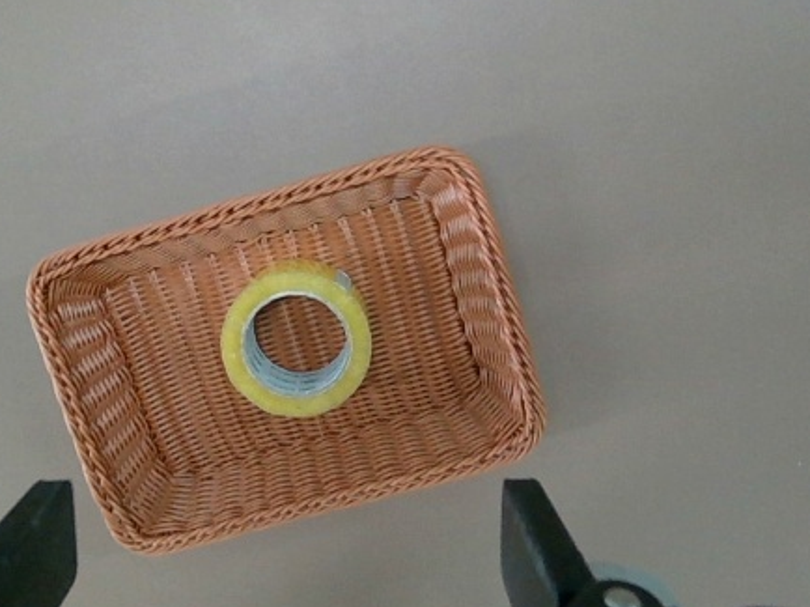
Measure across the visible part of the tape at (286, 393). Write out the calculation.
Real size ≈ 10.8 cm
Edges: (223, 338), (370, 338)
Apparent size = 370 − 223 = 147 px
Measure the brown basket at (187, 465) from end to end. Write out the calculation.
Real size ≈ 34.3 cm
Edges: (65, 417), (512, 291)
Apparent size = √((512 − 65)² + (417 − 291)²) = 464 px
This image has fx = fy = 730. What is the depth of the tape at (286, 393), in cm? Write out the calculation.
Depth = focal length × real size / apparent size = 730 × 10.8 / 147 = 53.6 cm
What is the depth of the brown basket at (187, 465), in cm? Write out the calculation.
Depth = focal length × real size / apparent size = 730 × 34.3 / 464 = 54.0 cm
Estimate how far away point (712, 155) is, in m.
0.565
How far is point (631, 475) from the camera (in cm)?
59.5
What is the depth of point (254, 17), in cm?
56.0
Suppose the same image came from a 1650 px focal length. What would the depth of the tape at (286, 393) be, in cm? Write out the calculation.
Depth = focal length × real size / apparent size = 1650 × 10.8 / 147 = 121.2 cm
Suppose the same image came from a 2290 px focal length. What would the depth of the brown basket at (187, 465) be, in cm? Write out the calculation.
Depth = focal length × real size / apparent size = 2290 × 34.3 / 464 = 169.3 cm
